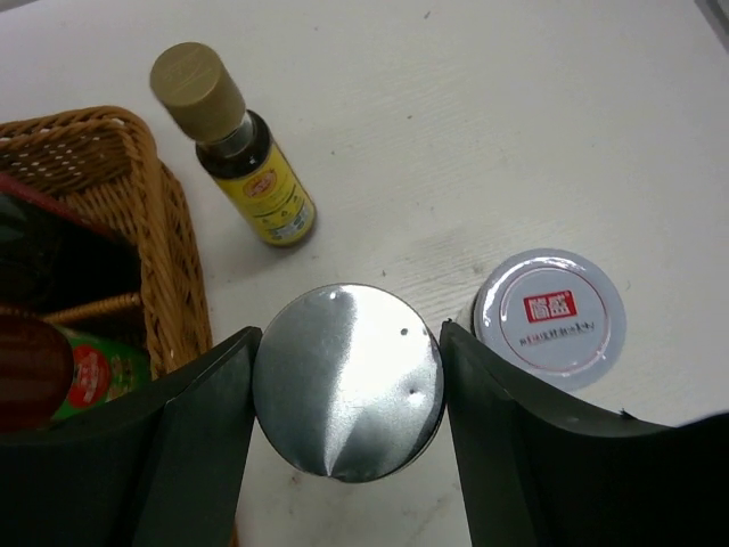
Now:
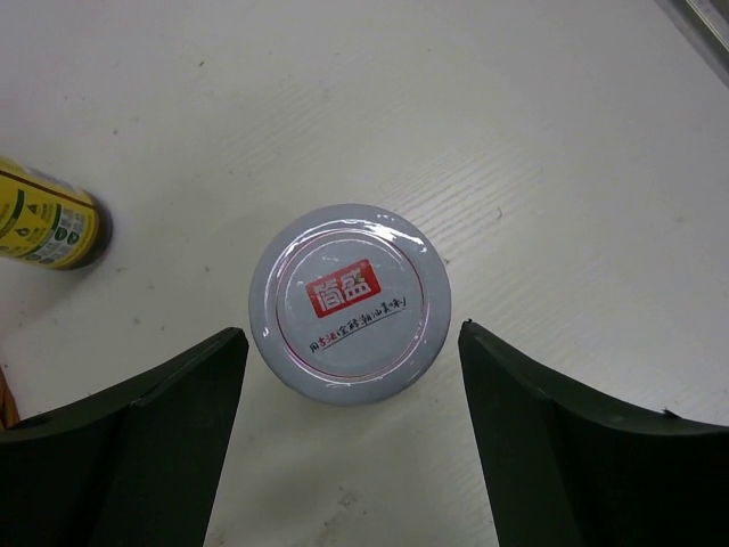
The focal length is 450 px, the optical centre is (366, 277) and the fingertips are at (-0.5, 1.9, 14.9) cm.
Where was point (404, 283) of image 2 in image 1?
[594, 312]
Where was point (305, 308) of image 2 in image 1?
[521, 313]
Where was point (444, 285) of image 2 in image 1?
[623, 320]
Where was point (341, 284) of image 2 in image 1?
[549, 303]
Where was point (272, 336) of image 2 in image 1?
[493, 327]
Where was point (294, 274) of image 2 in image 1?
[516, 288]
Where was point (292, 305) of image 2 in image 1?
[511, 309]
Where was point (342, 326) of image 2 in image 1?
[545, 332]
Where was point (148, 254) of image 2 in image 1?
[339, 251]
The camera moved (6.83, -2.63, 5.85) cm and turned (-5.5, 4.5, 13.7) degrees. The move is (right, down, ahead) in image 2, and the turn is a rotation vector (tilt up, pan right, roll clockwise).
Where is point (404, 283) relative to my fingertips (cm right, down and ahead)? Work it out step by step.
Same point in image 1: (594, 312)
Lens distortion: small
Without the rotation = (594, 312) rotated by (5.5, -4.5, -13.7) degrees = (549, 220)
Shift in x = 549 - 404 = 145 px
Pixels from centre = 549 - 366 = 183 px
Depth = (focal length * move right - pixels from centre * move ahead) / shift = (450 * 6.83 - 183 * 5.85) / 145 = (3073.5 - 1070.55) / 145 = 2002.95 / 145 = 13.8 cm
Right of the camera = (x - centre x) * depth / focal length = (404 - 366) * 13.8 / 450 = 1.2 cm
Down from the camera = (y - centre y) * depth / focal length = (283 - 277) * 13.8 / 450 = 0.2 cm
From the fingertips = (right, down, depth) - fingertips = (1.2, 0.2, 13.8) - (-0.5, 1.9, 14.9) = (1.7, -1.7, -1.1) cm
Would closing now pinch that exact spot? no
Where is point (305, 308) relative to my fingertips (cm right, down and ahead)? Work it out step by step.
Same point in image 1: (521, 313)
Lens distortion: small
Without the rotation = (521, 313) rotated by (5.5, -4.5, -13.7) degrees = (482, 237)
Shift in x = 482 - 305 = 177 px
Pixels from centre = 482 - 366 = 116 px
Depth = (focal length * move right - pixels from centre * move ahead) / shift = (450 * 6.83 - 116 * 5.85) / 177 = (3073.5 - 678.6) / 177 = 2394.9 / 177 = 13.5 cm
Right of the camera = (x - centre x) * depth / focal length = (305 - 366) * 13.5 / 450 = -1.8 cm
Down from the camera = (y - centre y) * depth / focal length = (308 - 277) * 13.5 / 450 = 0.9 cm
From the fingertips = (right, down, depth) - fingertips = (-1.8, 0.9, 13.5) - (-0.5, 1.9, 14.9) = (-1.3, -1.0, -1.4) cm
Would closing now pinch that exact spot? maybe
